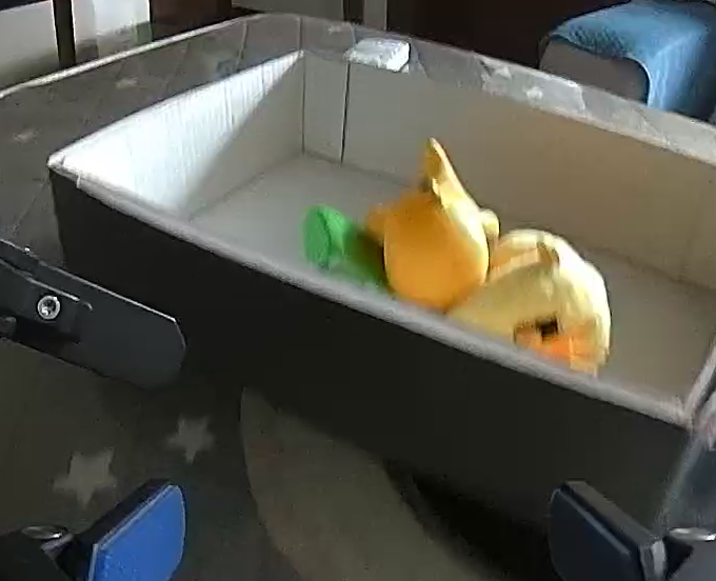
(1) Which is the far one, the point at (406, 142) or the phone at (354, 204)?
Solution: No phone in view, so I can't say.
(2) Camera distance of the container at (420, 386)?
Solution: 0.243 m
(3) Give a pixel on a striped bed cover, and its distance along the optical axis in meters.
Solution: I can't find the striped bed cover in this picture.
